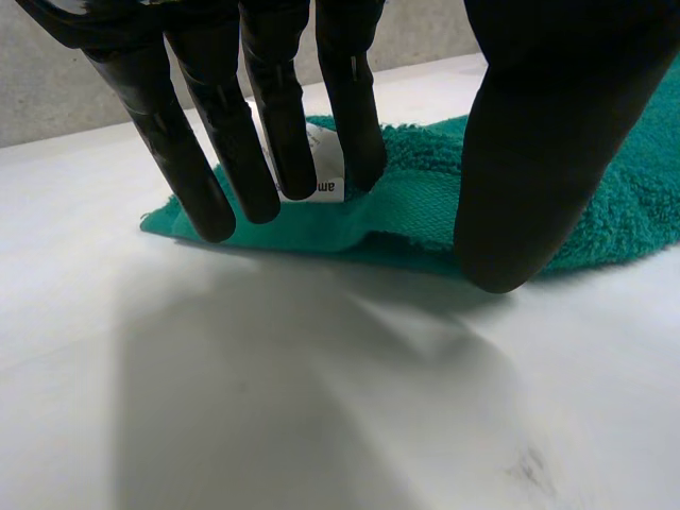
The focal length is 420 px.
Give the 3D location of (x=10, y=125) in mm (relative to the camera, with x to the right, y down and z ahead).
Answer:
(-430, -173, 537)

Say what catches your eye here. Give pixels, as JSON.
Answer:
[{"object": "white label", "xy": [328, 194]}]

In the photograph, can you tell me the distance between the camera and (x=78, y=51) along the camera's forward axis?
1.784 feet

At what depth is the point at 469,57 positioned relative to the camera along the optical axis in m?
0.803

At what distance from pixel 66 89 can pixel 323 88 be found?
0.357 metres

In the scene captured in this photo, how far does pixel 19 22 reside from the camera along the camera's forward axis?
1.657 feet

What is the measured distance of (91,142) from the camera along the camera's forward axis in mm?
511

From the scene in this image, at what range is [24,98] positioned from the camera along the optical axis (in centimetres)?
53.4

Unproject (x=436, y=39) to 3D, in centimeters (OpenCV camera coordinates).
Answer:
(18.8, -43.2, 81.8)

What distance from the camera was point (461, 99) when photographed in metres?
0.443

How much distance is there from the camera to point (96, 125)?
0.583m

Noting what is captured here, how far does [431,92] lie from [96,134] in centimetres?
44.0

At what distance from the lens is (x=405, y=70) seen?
2.389 ft
